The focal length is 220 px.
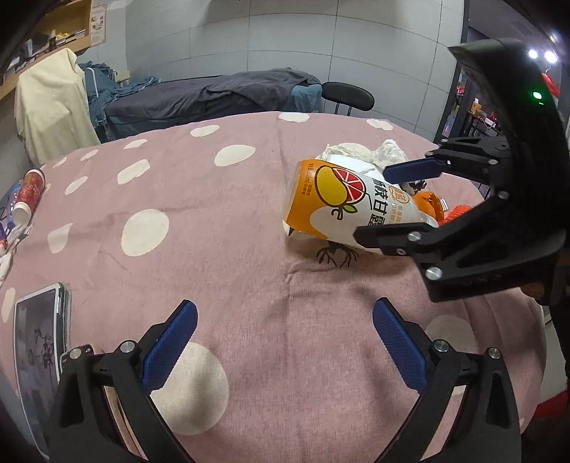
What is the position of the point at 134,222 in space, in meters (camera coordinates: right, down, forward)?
(-0.195, -0.021, 0.231)

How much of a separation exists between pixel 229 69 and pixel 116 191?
1526mm

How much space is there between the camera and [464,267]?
76mm

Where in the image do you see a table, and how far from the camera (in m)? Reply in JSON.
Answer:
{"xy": [214, 249], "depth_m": 0.200}

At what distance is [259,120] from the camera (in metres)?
0.422

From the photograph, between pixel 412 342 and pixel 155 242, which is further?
pixel 155 242

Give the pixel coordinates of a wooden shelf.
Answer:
(46, 36)

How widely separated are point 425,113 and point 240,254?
1380mm

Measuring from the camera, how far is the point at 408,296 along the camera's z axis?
161 mm

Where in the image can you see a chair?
[53,103]

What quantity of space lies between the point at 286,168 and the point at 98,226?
0.944ft

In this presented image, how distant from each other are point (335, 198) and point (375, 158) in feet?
0.584

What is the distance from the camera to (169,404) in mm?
102

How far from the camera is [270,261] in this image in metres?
0.187

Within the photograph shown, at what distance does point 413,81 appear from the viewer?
33.35 inches

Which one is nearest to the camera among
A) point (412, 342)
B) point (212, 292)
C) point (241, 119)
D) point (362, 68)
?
point (412, 342)

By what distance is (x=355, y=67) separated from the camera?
0.949 m

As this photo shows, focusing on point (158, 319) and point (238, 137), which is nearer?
point (158, 319)

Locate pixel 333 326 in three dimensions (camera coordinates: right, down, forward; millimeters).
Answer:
(34, 63, 147)

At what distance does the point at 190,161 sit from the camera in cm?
32.5

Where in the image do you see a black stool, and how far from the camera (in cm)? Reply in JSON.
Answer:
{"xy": [347, 96], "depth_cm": 98.8}
